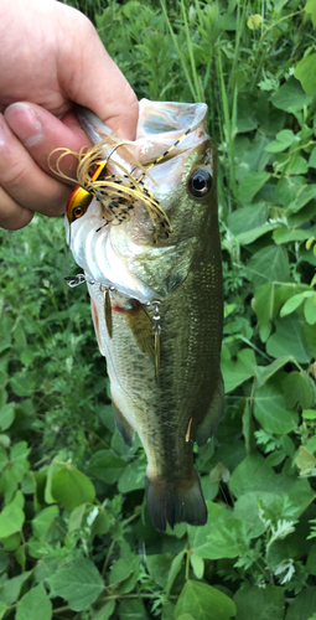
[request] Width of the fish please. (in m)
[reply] 0.071
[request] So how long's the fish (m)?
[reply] 0.230
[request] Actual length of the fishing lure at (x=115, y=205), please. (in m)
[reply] 0.125
